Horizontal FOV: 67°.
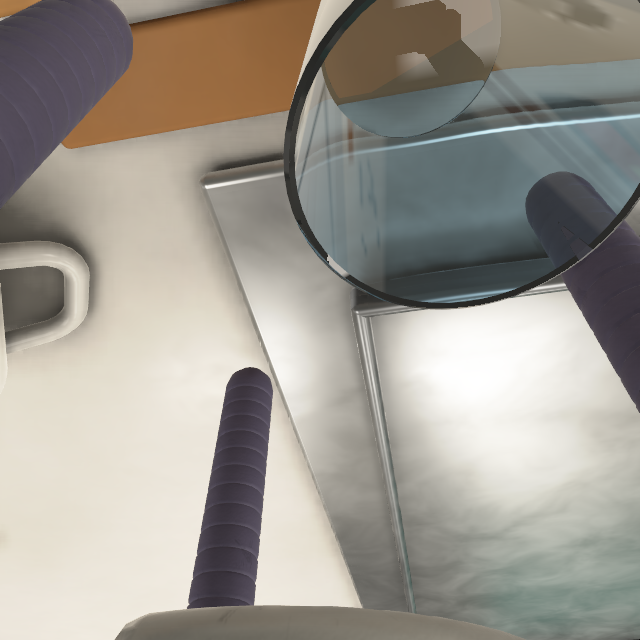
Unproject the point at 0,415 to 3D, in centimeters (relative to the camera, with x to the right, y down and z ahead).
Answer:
(-20.7, 6.2, 31.5)

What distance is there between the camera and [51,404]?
0.307 m

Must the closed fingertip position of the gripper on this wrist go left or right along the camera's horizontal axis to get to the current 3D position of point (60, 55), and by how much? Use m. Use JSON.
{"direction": "left", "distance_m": 0.036}

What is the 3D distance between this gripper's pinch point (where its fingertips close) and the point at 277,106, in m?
0.062

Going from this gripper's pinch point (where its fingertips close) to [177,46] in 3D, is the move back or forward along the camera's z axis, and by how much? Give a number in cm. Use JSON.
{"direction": "forward", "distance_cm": 2.2}

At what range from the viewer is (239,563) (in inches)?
4.95

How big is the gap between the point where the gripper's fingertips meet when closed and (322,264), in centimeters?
7.9

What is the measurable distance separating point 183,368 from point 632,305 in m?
0.240

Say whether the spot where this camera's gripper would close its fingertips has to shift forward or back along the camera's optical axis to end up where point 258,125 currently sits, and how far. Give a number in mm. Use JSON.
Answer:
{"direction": "forward", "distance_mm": 48}

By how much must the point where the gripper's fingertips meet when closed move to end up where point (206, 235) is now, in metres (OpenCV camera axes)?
(-0.048, -0.013, 0.082)

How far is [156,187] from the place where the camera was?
0.672ft

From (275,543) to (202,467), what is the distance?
0.142 metres

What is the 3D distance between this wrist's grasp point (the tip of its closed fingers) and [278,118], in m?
0.070

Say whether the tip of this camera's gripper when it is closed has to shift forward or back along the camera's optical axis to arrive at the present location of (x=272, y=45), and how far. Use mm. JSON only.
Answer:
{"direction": "forward", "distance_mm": 21}

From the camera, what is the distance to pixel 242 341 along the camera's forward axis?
268mm

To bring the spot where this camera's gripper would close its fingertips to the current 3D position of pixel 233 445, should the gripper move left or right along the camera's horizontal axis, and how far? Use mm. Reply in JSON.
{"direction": "left", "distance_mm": 24}

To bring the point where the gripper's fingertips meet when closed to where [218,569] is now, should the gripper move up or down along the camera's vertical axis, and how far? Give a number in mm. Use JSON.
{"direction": "down", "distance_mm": 89}

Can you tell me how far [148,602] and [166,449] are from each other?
33.4 centimetres

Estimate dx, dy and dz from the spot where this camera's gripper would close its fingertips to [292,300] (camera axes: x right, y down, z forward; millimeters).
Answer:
(-10, 17, 93)

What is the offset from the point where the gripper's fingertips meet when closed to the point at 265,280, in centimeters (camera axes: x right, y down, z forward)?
(-2.2, 0.8, 8.5)
